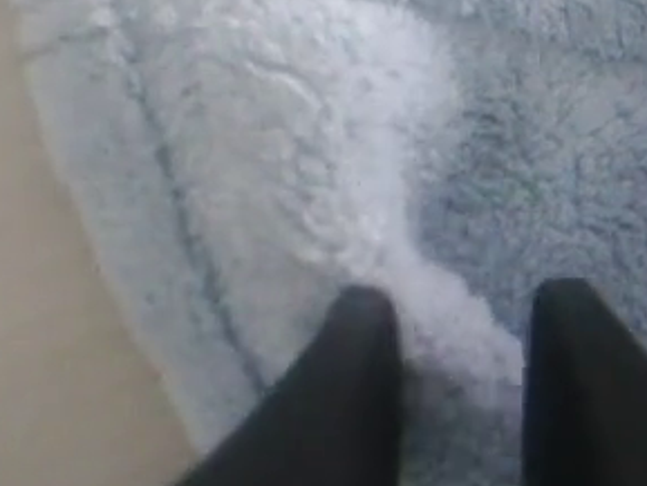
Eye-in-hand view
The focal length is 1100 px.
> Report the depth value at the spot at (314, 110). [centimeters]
12.8
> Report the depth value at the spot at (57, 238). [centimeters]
13.9
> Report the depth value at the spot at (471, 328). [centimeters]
13.5
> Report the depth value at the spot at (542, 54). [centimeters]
14.2
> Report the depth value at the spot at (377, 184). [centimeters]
13.1
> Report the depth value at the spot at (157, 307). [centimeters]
13.3
